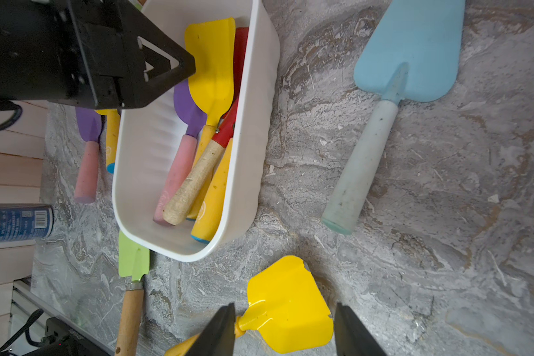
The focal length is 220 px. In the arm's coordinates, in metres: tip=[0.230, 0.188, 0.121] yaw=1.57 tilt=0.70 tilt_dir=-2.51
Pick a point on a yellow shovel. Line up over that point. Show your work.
Yellow shovel: pixel (287, 312)
Spot straight below the gripper: (343, 264)
Gap right in the picture: about -0.053 m
Gap up in the picture: about -0.046 m
Picture right, in the arm's axes = (cos(yaw), sin(yaw)) = (cos(1.57), sin(1.57)) = (0.001, 1.000)
Picture up, in the arm's axes = (-sin(yaw), cos(yaw)) = (-1.000, 0.001)
Move = gap right * picture right + gap up * picture up = -0.053 * (0.001, 1.000) + (-0.046) * (-1.000, 0.001) = (0.046, -0.053) m
New position = tip + move = (0.230, 0.188) + (0.046, -0.053) = (0.276, 0.135) m
Length of the move = sqrt(0.046^2 + (-0.053)^2) = 0.070 m
Already lined up (within 0.02 m)? 0.070 >= 0.02, so no
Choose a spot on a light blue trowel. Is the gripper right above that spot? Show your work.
Light blue trowel: pixel (406, 65)
Spot straight below the gripper: (343, 264)
Gap right in the picture: about 0.054 m
Gap up in the picture: about 0.154 m
Picture right, in the arm's axes = (cos(yaw), sin(yaw)) = (cos(1.57), sin(1.57)) = (0.001, 1.000)
Picture up, in the arm's axes = (-sin(yaw), cos(yaw)) = (-1.000, 0.001)
Move = gap right * picture right + gap up * picture up = 0.054 * (0.001, 1.000) + 0.154 * (-1.000, 0.001) = (-0.154, 0.054) m
New position = tip + move = (0.230, 0.188) + (-0.154, 0.054) = (0.076, 0.242) m
Length of the move = sqrt((-0.154)^2 + 0.054^2) = 0.163 m
Lined up (within 0.02 m)? 0.163 >= 0.02, so no
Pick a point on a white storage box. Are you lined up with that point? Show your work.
White storage box: pixel (152, 132)
Spot straight below the gripper: (343, 264)
Gap right in the picture: about -0.212 m
Gap up in the picture: about 0.130 m
Picture right, in the arm's axes = (cos(yaw), sin(yaw)) = (cos(1.57), sin(1.57)) = (0.001, 1.000)
Picture up, in the arm's axes = (-sin(yaw), cos(yaw)) = (-1.000, 0.001)
Move = gap right * picture right + gap up * picture up = -0.212 * (0.001, 1.000) + 0.130 * (-1.000, 0.001) = (-0.130, -0.212) m
New position = tip + move = (0.230, 0.188) + (-0.130, -0.212) = (0.100, -0.024) m
Length of the move = sqrt((-0.130)^2 + (-0.212)^2) = 0.249 m
Lined up (within 0.02 m)? 0.249 >= 0.02, so no
